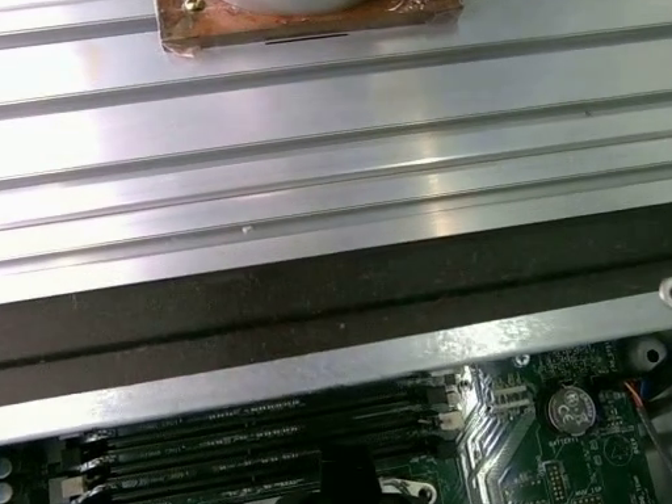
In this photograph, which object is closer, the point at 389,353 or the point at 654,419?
the point at 389,353

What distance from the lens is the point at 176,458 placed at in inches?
7.93

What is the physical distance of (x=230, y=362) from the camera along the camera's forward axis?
7.0cm

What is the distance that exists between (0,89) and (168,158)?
0.093 m

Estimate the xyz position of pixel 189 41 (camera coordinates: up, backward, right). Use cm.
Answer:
(10.6, -26.0, -7.4)

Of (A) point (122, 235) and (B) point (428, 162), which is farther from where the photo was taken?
(B) point (428, 162)

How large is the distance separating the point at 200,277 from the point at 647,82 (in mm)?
303

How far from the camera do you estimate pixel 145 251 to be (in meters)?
0.248

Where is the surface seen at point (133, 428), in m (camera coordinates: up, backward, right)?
(-0.071, -0.203, -0.081)

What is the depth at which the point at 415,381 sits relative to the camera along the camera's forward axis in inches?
8.36

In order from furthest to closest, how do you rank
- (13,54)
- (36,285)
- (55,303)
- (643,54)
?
(643,54) → (13,54) → (36,285) → (55,303)

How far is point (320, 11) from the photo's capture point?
26.6cm

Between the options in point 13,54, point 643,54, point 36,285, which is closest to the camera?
point 36,285

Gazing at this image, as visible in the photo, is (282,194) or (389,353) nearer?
(389,353)

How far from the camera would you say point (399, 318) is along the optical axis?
0.073 m

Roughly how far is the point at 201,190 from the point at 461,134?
0.136m

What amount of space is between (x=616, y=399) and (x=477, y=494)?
7.3 cm

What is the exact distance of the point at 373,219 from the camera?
262 millimetres

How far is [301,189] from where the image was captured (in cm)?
26.0

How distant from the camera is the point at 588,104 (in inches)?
11.13

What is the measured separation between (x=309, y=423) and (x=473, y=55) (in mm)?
207

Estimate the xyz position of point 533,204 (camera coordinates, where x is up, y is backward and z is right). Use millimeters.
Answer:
(24, -269, 100)

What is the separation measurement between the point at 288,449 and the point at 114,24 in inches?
9.01
